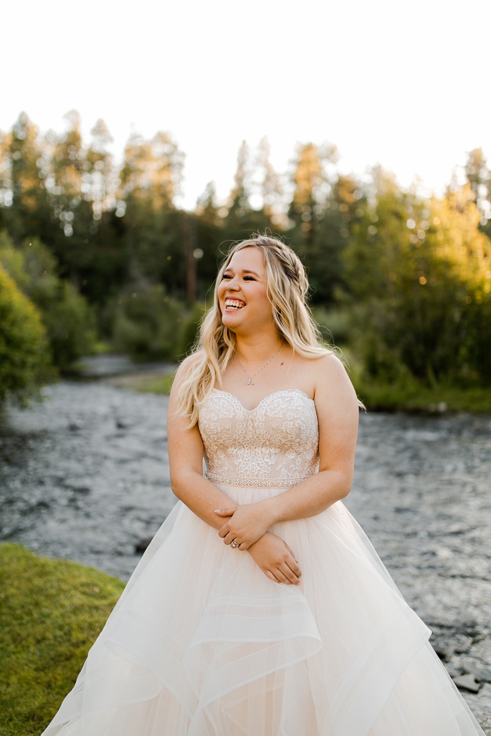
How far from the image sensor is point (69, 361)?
98.2 ft

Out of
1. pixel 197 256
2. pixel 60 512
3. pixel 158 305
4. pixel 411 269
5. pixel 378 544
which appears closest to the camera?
pixel 378 544

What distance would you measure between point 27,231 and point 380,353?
24.5m

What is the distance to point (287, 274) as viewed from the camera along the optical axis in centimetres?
290

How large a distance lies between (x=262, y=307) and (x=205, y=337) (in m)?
0.38

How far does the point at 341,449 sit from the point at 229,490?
1.88 ft

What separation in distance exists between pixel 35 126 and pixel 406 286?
103ft

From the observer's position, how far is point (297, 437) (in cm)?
264

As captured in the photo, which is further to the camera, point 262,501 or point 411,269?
point 411,269

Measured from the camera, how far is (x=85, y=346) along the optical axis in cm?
3019

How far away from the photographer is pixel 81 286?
41312 millimetres

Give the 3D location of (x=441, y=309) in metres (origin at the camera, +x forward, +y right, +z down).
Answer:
(18.89, 6.50, -1.94)

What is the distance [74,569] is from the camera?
17.7ft

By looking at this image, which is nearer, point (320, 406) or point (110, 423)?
point (320, 406)

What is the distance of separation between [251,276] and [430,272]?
17653mm

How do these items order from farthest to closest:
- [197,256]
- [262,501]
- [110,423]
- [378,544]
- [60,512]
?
[197,256] > [110,423] > [60,512] > [378,544] > [262,501]

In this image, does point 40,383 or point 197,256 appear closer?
point 40,383

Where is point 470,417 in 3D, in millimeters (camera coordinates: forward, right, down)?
(16141, 6373, 1410)

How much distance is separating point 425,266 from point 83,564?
52.5ft

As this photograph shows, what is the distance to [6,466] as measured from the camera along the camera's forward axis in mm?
11633

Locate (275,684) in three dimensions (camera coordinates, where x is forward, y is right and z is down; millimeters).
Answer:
(2234, 118, 1244)

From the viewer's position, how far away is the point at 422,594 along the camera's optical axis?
5.69 m

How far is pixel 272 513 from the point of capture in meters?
2.48
